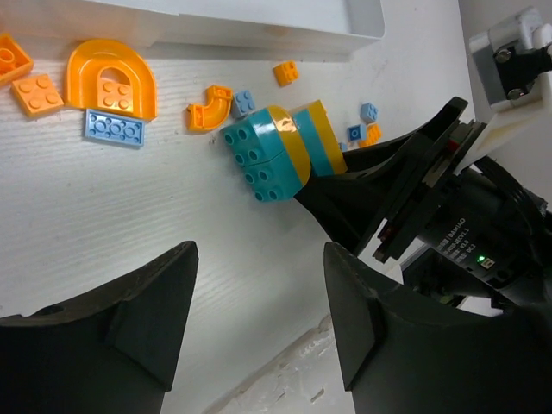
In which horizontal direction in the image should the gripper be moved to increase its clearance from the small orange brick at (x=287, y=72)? Left.
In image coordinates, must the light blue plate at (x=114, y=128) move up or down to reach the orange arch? Up.
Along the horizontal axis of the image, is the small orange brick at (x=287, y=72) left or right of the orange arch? Right.
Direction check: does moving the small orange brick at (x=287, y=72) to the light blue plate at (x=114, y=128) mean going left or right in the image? Left.
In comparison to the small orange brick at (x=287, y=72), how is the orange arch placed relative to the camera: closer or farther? Closer.
